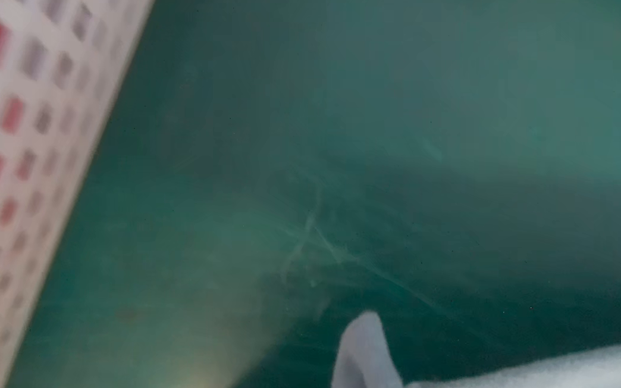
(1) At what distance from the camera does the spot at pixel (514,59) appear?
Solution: approximately 13.4 centimetres
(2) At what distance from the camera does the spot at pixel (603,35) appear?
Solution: approximately 13.0 centimetres
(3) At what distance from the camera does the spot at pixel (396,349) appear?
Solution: approximately 14.5 centimetres
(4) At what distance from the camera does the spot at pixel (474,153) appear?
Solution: approximately 13.7 centimetres
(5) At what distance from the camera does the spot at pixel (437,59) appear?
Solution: approximately 13.7 centimetres
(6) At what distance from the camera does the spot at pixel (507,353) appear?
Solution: approximately 14.1 centimetres
